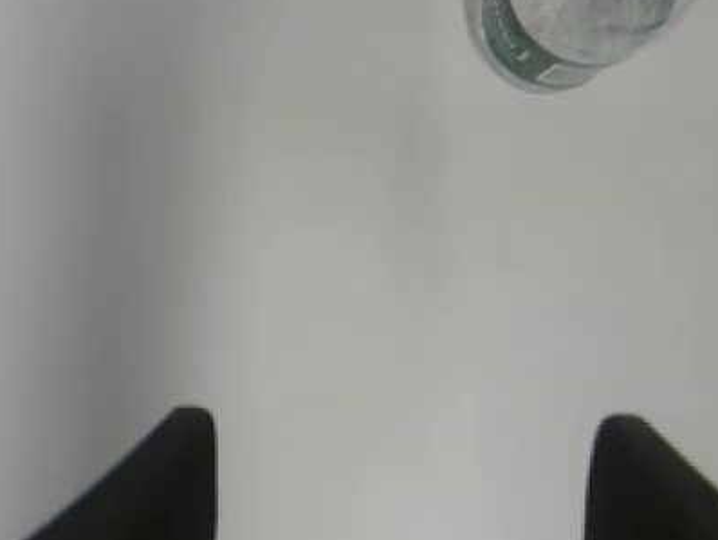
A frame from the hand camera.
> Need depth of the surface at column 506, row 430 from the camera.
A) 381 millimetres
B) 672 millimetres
A
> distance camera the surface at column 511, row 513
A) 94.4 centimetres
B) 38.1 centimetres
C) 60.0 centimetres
B
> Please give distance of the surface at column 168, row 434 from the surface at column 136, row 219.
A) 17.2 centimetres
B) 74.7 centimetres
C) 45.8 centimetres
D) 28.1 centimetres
D
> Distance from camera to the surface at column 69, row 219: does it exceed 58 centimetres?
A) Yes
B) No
B
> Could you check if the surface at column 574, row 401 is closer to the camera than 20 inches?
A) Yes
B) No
A
